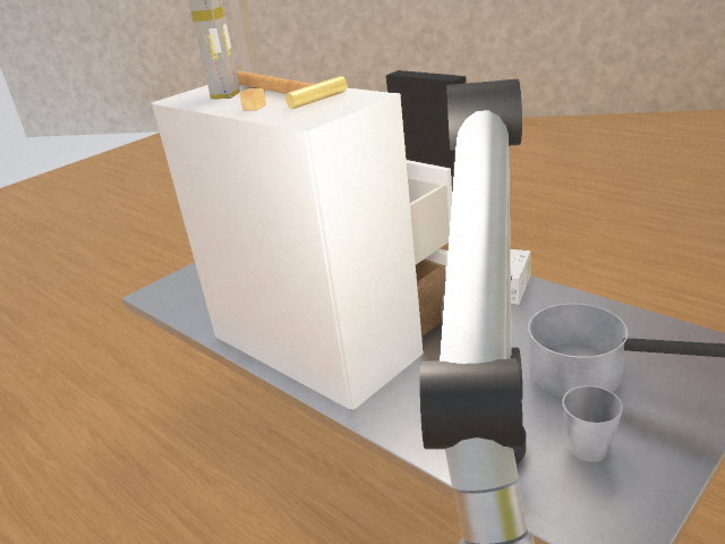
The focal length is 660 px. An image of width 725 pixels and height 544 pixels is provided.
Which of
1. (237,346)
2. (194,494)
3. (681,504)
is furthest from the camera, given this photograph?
(194,494)

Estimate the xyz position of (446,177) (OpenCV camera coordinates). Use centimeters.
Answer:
(16.3, -18.2, 127.7)

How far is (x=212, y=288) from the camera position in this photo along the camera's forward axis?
4.536 feet

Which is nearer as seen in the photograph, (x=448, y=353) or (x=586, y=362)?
(x=448, y=353)

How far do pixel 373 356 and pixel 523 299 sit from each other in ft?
1.409

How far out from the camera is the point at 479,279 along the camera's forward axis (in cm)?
65.4

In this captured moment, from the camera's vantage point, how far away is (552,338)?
1.290 metres

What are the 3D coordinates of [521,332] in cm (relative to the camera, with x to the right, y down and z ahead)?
(32.6, 12.4, 135.7)

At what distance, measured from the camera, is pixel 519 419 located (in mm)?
568

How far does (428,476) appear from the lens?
1061 millimetres

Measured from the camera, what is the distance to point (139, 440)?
2.143m

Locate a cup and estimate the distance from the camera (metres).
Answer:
[593,409], 1.069 metres

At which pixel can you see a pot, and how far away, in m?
(590, 339), 1.277 m

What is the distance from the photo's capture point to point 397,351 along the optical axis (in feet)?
4.149

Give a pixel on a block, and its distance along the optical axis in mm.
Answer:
(253, 99), 1085 mm

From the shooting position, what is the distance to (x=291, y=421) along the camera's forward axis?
2.138 metres

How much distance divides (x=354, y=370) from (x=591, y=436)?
41.0 centimetres

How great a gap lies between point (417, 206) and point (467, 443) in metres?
0.706

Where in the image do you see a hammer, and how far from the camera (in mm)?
[303, 90], 1073 mm

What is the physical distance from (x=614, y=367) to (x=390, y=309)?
15.81 inches

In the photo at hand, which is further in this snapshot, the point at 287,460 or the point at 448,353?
the point at 287,460
